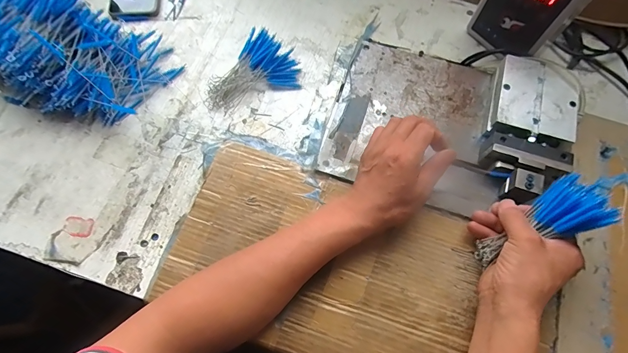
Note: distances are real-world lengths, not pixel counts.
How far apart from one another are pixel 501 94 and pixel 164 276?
1.568ft

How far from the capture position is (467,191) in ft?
1.384

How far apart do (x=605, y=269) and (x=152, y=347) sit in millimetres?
500

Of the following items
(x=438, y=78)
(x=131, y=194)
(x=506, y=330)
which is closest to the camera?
(x=506, y=330)

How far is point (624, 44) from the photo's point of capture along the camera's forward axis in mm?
499

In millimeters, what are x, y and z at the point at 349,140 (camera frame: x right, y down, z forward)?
(48, -50, 446)

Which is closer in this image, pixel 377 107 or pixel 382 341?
pixel 382 341

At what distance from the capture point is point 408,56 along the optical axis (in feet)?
1.636

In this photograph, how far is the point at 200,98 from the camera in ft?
1.569

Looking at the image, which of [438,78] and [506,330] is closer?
[506,330]

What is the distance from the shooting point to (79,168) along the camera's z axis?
443 mm

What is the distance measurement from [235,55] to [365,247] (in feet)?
1.141

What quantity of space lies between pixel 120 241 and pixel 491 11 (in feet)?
1.948

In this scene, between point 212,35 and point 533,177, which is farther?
point 212,35

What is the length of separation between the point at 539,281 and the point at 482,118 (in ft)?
0.771

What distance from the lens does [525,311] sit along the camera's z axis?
12.00 inches

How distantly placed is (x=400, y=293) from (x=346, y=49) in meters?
0.366

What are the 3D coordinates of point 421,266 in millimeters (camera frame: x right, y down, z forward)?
(128, 107, 391)

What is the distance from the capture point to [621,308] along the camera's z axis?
1.248 feet

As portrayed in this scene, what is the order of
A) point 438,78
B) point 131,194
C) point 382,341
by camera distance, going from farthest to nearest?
point 438,78 > point 131,194 > point 382,341

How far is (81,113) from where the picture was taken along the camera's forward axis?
1.474 ft

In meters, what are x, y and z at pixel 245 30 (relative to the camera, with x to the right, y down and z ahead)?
(-0.111, -0.237, 0.533)

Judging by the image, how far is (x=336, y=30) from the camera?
0.531 meters
